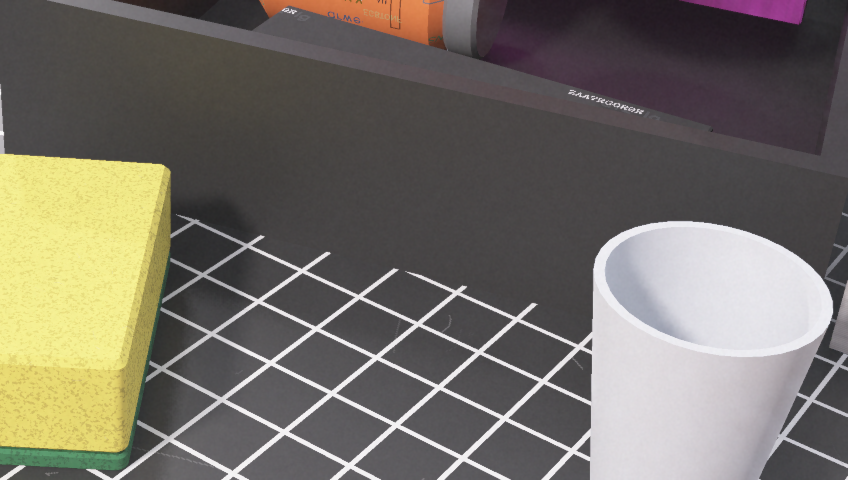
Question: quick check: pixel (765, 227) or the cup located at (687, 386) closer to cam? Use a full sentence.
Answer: Of the cup located at (687, 386) and pixel (765, 227), the one nearer the lens is the cup located at (687, 386).

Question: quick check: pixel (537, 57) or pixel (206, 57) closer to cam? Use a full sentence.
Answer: Of pixel (206, 57) and pixel (537, 57), the one nearer the lens is pixel (206, 57).

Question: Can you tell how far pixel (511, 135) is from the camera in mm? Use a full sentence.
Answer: Pixel (511, 135) sits 526 mm from the camera.

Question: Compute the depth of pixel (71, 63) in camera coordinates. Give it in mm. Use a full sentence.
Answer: From the lens, pixel (71, 63) is about 565 mm away.

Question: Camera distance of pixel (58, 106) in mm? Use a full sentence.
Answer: From the lens, pixel (58, 106) is about 576 mm away.

